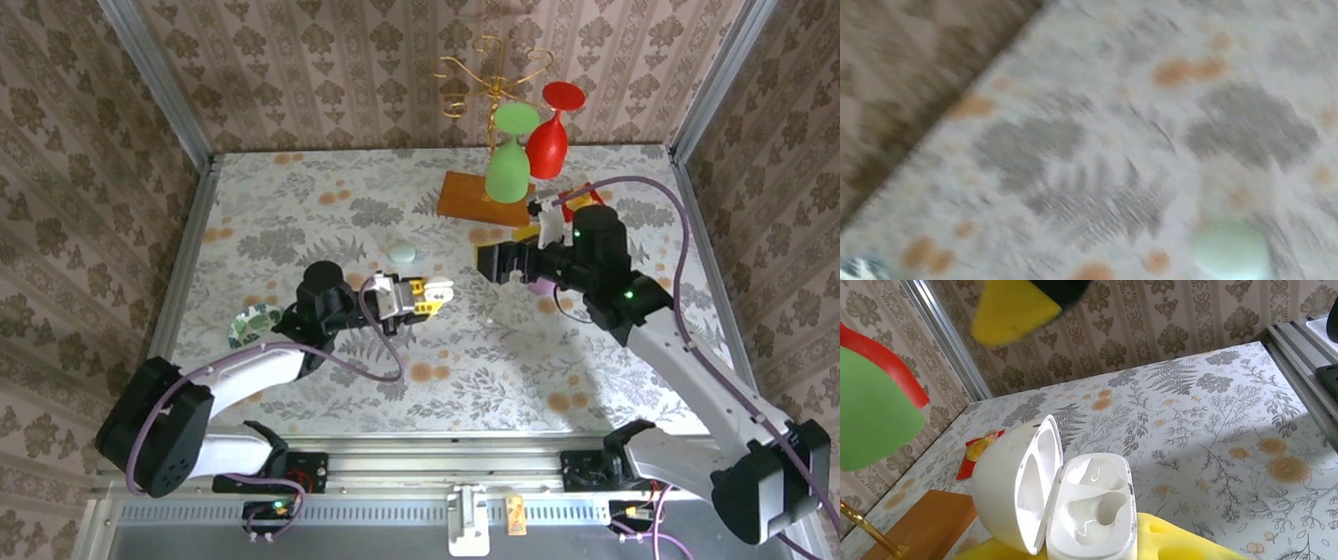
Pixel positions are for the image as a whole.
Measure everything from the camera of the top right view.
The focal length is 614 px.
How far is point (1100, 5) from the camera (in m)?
0.75
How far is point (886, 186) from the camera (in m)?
0.71
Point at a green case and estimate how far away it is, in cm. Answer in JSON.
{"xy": [1230, 254], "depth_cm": 40.6}
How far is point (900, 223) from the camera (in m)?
0.65
